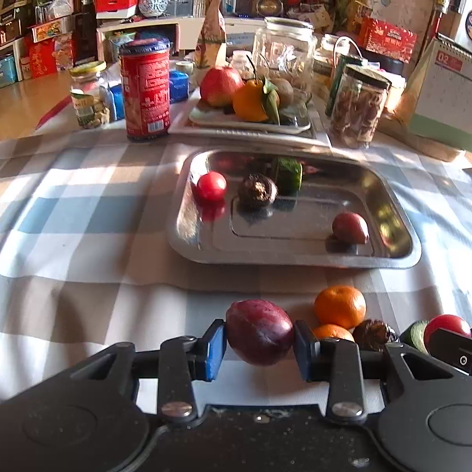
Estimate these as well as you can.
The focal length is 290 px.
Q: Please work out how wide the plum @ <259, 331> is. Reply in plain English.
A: The estimated width of the plum @ <259, 331> is 0.031 metres.
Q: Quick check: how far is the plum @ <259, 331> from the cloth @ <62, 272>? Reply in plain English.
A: As the crow flies, the plum @ <259, 331> to the cloth @ <62, 272> is 0.218 metres.
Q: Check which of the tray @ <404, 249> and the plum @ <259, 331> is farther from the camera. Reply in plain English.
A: Between the tray @ <404, 249> and the plum @ <259, 331>, the one lying at greater depth is the tray.
